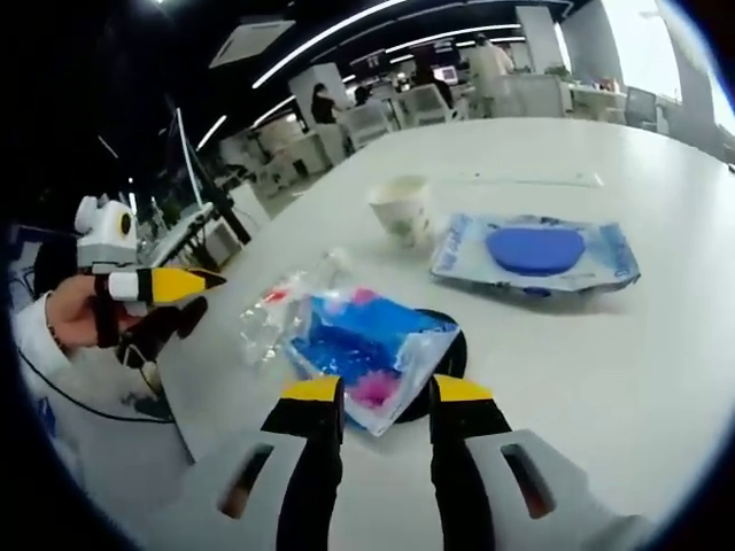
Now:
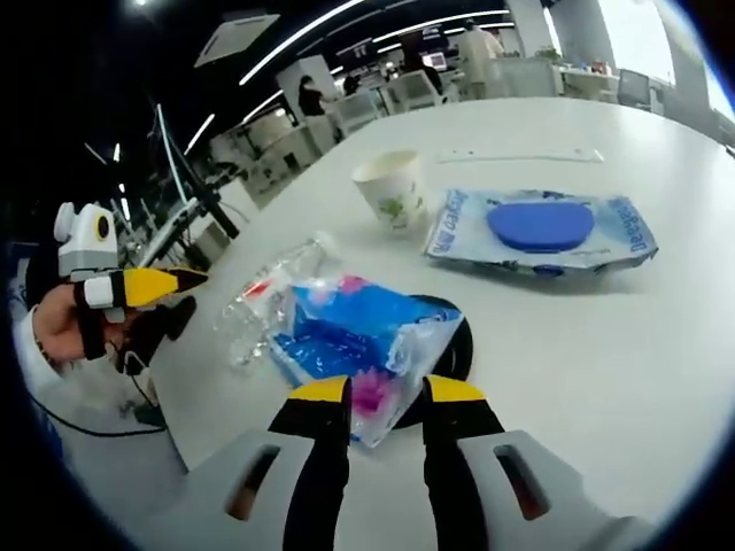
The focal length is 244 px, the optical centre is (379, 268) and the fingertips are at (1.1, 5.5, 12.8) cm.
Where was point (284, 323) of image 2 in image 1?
[300, 328]
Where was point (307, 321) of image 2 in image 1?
[322, 328]
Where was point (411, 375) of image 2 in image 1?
[413, 376]
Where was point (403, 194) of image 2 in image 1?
[413, 217]
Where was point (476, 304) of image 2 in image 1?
[474, 319]
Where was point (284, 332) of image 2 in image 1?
[300, 336]
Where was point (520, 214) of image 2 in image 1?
[517, 239]
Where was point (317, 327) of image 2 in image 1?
[331, 333]
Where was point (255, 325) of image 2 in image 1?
[271, 328]
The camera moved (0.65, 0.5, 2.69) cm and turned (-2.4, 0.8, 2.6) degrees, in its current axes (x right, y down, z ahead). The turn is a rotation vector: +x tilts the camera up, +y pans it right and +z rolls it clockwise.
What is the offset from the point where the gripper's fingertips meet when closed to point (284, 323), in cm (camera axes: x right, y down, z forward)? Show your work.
Match in image 1: (300, 328)
Lens distortion: too large to triangulate
Depth by eye ≈ 19.5 cm
Right of the camera ≈ -8.2 cm
Down from the camera ≈ 4.7 cm
Offset = (right, down, depth) − fingertips = (-8.2, 4.7, 19.5) − (1.1, 5.5, 12.8) = (-9.3, -0.8, 6.7) cm
Would the fingertips close on that exact spot? no
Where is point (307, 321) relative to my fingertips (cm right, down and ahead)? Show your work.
Match in image 1: (322, 328)
Lens distortion: too large to triangulate
Depth by eye ≈ 17.3 cm
Right of the camera ≈ -5.4 cm
Down from the camera ≈ 4.0 cm
Offset = (right, down, depth) − fingertips = (-5.4, 4.0, 17.3) − (1.1, 5.5, 12.8) = (-6.5, -1.5, 4.5) cm
Would the fingertips close on that exact spot? no
